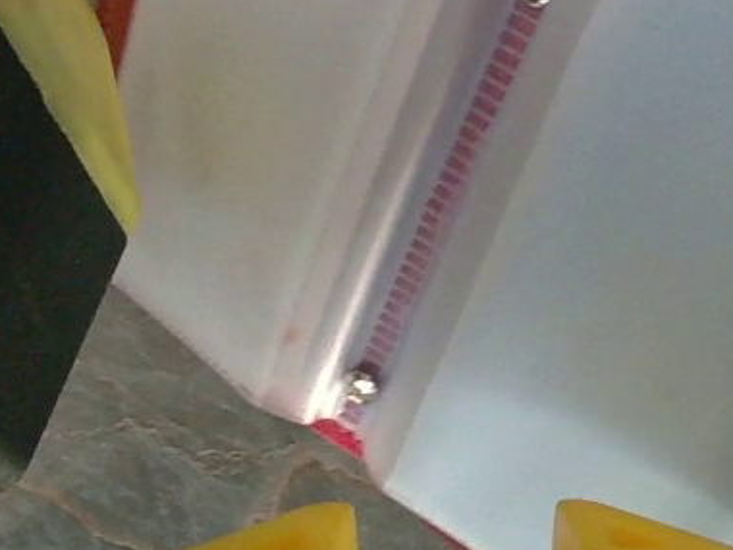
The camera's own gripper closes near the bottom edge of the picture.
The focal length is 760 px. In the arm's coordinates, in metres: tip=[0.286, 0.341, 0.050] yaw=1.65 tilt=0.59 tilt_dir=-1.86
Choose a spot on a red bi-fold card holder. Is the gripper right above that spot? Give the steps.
Red bi-fold card holder: pixel (668, 215)
Where the gripper would land: (559, 433)
Error right in the picture ≈ 0.015 m
Error up in the picture ≈ 0.037 m
Picture right, in the arm's axes = (cos(yaw), sin(yaw)) = (cos(1.65), sin(1.65)) = (-0.079, 0.997)
Picture up, in the arm's axes = (-sin(yaw), cos(yaw)) = (-0.997, -0.079)
Move = error right * picture right + error up * picture up = 0.015 * (-0.079, 0.997) + 0.037 * (-0.997, -0.079) = (-0.038, 0.012) m
Goal = tip + move = (0.286, 0.341) + (-0.038, 0.012) = (0.248, 0.353) m
Distance to move = sqrt((-0.038)^2 + 0.012^2) = 0.040 m
Lined up (within 0.02 m)? 0.040 >= 0.02, so no
